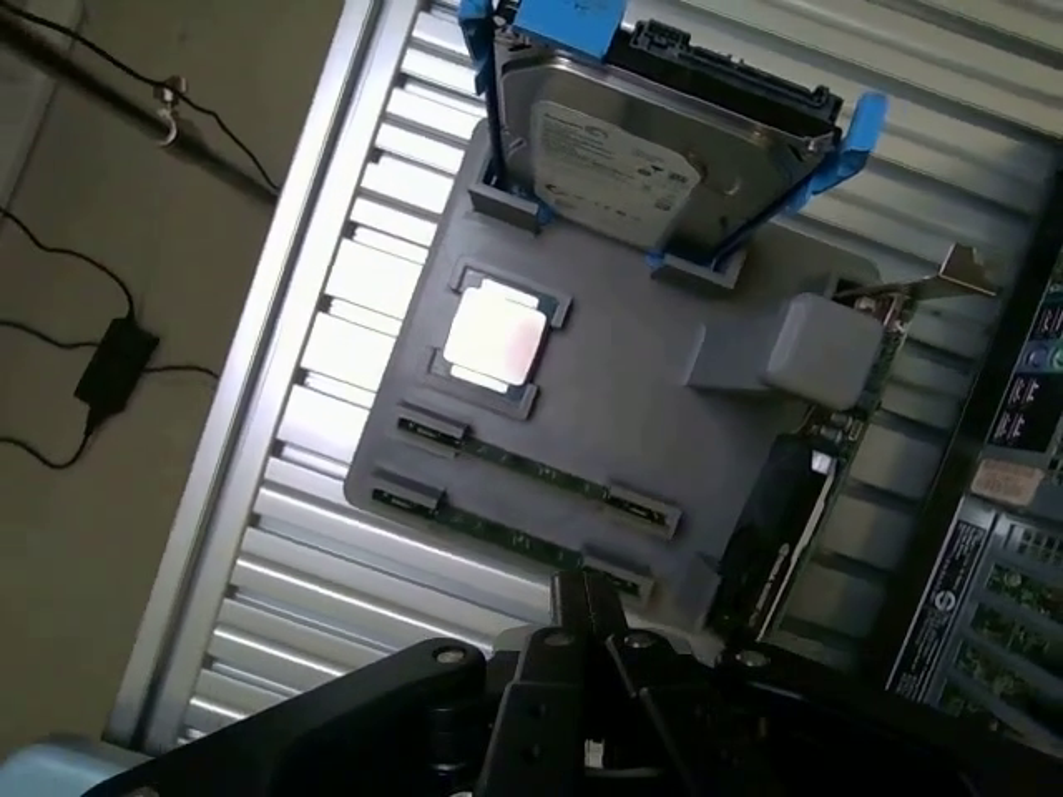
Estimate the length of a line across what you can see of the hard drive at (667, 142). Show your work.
True size ≈ 10.1 cm
Edges: (495, 74), (796, 193)
Apparent size = √((796 − 495)² + (193 − 74)²) = 324 px
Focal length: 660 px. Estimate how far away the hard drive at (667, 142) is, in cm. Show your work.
Depth = focal length × true size / apparent size = 660 × 10.1 / 324 = 20.6 cm
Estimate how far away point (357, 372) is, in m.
0.336
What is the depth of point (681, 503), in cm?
33.0
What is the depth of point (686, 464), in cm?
32.9
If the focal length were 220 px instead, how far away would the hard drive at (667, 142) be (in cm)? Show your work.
Depth = focal length × true size / apparent size = 220 × 10.1 / 324 = 6.9 cm
